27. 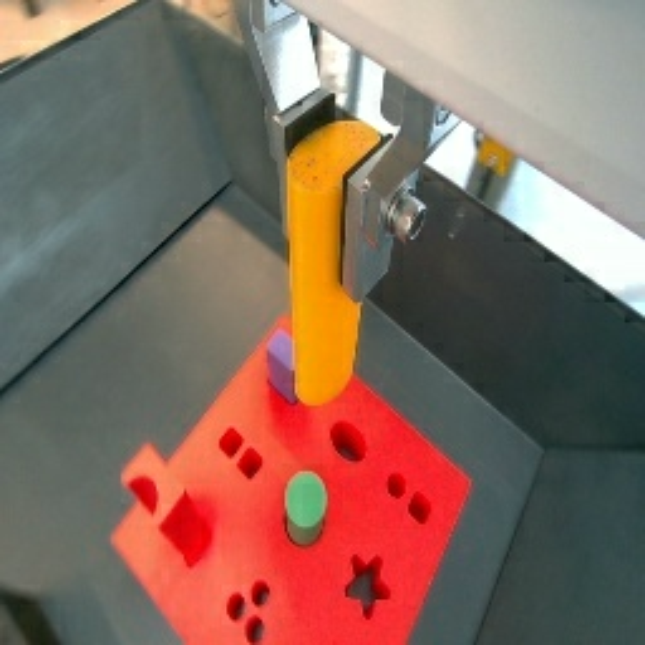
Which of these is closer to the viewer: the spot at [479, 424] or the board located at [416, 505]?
The board located at [416, 505] is nearer the lens.
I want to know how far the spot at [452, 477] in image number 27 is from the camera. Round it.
About 0.37 m.
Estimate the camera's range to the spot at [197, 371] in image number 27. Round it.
Approximately 0.46 m.
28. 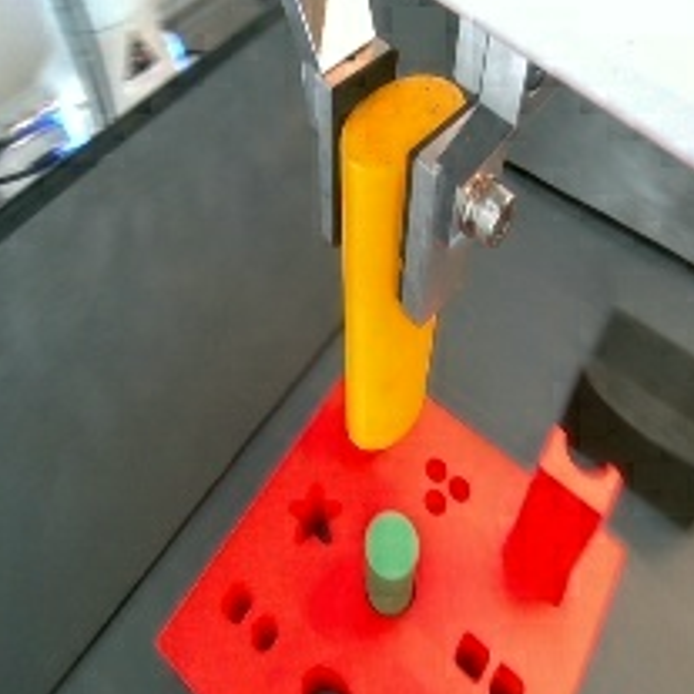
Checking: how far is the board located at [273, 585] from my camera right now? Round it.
Approximately 0.36 m.
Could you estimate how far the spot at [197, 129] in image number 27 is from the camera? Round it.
The spot at [197, 129] in image number 27 sits about 0.56 m away.
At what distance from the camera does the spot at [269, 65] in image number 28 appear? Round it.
0.49 m or so.
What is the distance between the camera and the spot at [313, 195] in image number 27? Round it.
Somewhere near 0.12 m.
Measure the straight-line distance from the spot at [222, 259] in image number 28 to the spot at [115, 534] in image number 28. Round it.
Approximately 0.19 m.
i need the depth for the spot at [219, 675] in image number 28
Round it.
Estimated at 0.33 m.
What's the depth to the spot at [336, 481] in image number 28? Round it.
The depth is 0.40 m.
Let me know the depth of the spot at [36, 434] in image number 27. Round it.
0.42 m from the camera.
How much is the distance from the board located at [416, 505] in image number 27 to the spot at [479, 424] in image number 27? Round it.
I'd say 0.13 m.
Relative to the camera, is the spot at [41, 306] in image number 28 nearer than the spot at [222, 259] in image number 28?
yes
